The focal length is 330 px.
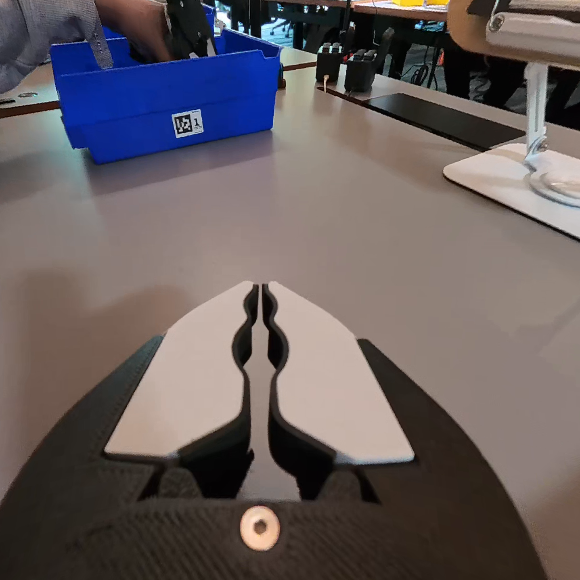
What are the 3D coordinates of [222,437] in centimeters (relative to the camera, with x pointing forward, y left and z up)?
(6.6, 1.5, -3.2)

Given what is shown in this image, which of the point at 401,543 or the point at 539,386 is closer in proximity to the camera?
the point at 401,543

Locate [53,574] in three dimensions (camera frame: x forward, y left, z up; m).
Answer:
(0.040, 0.033, -0.040)

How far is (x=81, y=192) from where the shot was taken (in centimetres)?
36.8

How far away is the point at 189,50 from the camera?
0.457m

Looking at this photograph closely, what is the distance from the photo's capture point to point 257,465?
0.167m

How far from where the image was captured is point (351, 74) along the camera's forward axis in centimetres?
65.0

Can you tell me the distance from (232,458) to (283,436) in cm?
1.3

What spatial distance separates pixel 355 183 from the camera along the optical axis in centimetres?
40.0

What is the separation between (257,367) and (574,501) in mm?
172

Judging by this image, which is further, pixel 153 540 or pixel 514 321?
pixel 514 321

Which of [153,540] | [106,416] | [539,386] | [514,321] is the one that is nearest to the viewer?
[153,540]

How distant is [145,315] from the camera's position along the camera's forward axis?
23.7 cm

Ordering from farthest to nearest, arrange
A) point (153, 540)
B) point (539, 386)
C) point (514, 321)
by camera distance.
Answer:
point (514, 321)
point (539, 386)
point (153, 540)

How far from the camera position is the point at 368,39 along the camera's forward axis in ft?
6.775

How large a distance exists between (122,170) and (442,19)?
6.159 ft

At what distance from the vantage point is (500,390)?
0.208 m

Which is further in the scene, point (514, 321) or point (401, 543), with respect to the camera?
point (514, 321)

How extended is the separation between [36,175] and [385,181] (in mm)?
436

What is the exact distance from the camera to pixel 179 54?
17.85 inches

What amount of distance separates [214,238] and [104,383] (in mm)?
249

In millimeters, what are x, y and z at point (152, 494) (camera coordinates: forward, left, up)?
(56, 26, -38)

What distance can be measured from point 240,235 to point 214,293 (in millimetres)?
82
